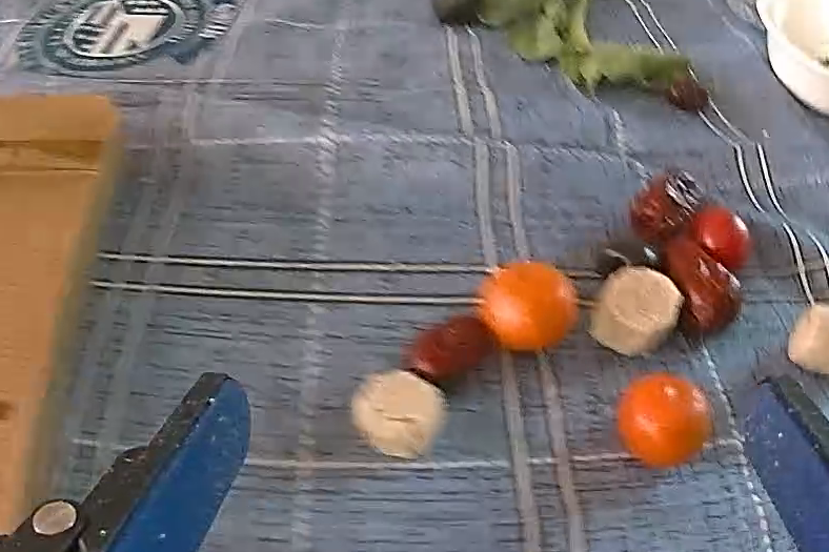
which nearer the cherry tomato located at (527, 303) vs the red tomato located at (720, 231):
the cherry tomato
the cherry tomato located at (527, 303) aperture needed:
0.034 metres
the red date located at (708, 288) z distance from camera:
0.248 metres
